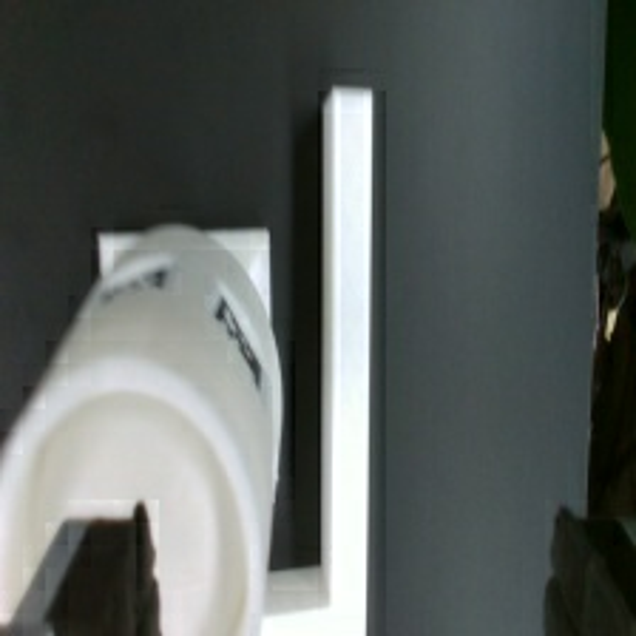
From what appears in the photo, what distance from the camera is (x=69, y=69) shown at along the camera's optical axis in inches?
8.94

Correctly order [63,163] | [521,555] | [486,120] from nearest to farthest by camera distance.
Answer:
[63,163], [486,120], [521,555]

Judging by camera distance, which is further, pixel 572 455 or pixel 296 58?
pixel 572 455

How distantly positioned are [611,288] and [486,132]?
2.100ft

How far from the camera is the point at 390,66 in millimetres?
256

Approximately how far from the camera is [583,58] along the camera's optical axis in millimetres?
277

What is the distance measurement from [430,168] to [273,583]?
0.527 ft

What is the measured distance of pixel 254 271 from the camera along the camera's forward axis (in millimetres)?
233

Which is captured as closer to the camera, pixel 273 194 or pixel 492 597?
pixel 273 194

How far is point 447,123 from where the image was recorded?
26.4cm

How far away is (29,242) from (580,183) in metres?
0.316

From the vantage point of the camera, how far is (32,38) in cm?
22.3

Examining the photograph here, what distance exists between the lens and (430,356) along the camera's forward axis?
0.892 ft

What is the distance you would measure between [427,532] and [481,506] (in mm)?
37

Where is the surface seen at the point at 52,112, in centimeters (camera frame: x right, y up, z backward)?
(-13.6, 5.7, -22.7)

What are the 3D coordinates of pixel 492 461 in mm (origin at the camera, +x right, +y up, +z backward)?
(107, -53, -284)

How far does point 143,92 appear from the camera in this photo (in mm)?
234
